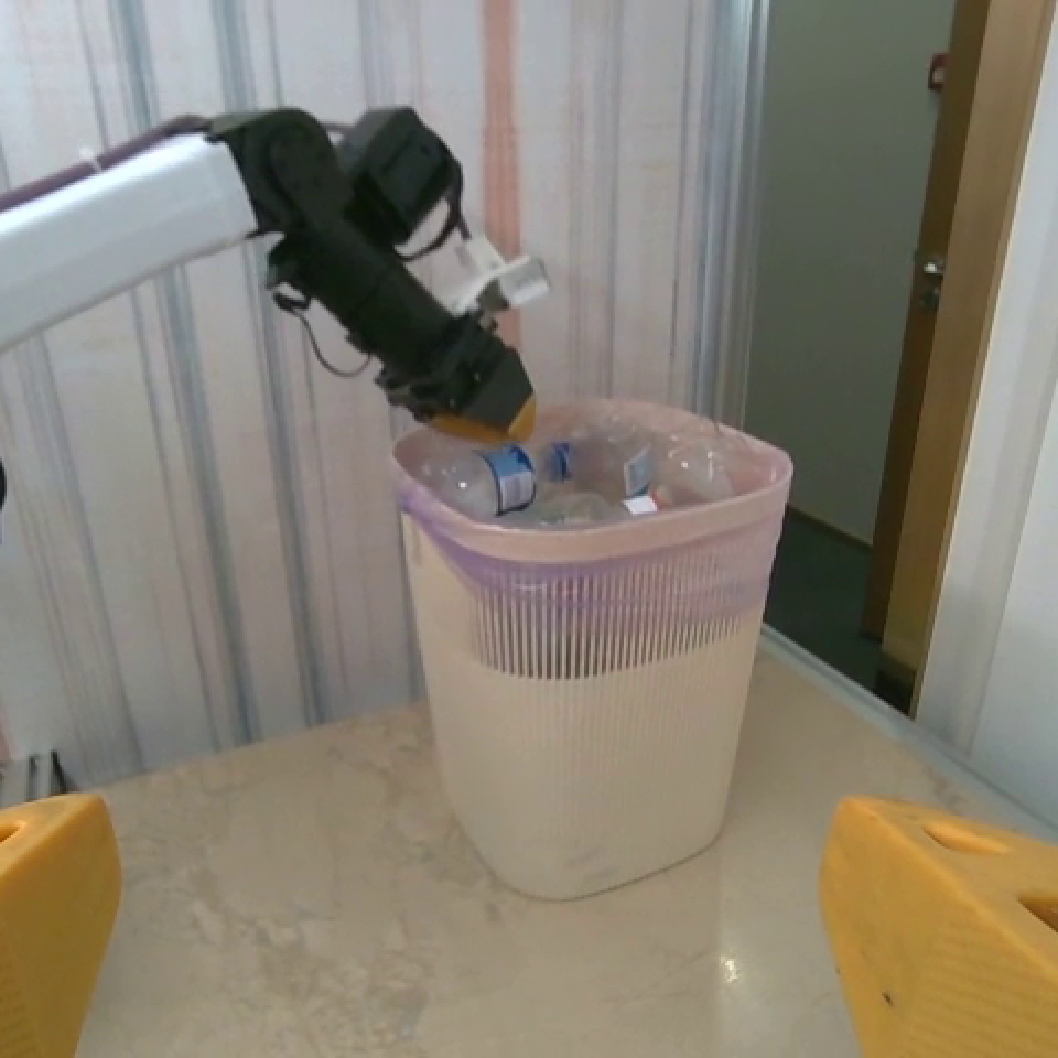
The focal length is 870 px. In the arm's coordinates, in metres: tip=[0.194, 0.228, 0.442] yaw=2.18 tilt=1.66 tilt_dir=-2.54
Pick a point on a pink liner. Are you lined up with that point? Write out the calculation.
Pink liner: at (490, 563)
Spot straight below the gripper: below the picture
Offset right in the picture ≈ 0.008 m
Offset up in the picture ≈ 0.391 m
Picture right, in the arm's axes = (cos(yaw), sin(yaw)) = (cos(2.18), sin(2.18)) = (-0.572, 0.820)
Picture up, in the arm's axes = (-sin(yaw), cos(yaw)) = (-0.820, -0.572)
Move = offset right × picture right + offset up × picture up = 0.008 × (-0.572, 0.820) + 0.391 × (-0.820, -0.572) = (-0.325, -0.217) m
Target = tip + move = (0.194, 0.228) + (-0.325, -0.217) = (-0.131, 0.011) m
Distance to move = √((-0.325)² + (-0.217)²) = 0.391 m
Lined up (within 0.02 m)? 0.391 ≥ 0.02, so no
